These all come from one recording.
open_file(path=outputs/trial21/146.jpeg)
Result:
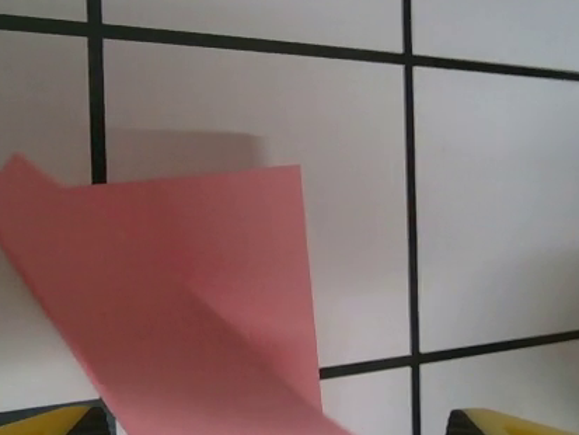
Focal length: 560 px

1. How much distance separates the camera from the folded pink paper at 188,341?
150 mm
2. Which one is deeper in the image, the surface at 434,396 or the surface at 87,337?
the surface at 434,396
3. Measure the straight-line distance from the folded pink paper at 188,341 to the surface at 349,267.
57 mm
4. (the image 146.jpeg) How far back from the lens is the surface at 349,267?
177 mm
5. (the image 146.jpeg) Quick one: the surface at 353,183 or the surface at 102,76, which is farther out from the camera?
the surface at 353,183
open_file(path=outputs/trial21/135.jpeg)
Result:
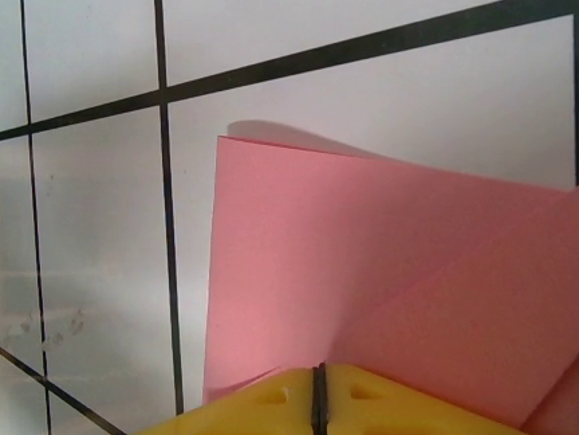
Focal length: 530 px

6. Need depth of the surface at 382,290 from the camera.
84 mm
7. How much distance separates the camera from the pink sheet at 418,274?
79 mm
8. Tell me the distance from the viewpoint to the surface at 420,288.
79 mm
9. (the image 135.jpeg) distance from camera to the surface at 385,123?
85 mm
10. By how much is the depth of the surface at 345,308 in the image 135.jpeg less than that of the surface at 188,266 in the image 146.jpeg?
64 mm
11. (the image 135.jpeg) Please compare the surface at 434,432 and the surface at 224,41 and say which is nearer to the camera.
the surface at 434,432
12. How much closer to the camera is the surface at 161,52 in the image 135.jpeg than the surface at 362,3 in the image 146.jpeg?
47 mm
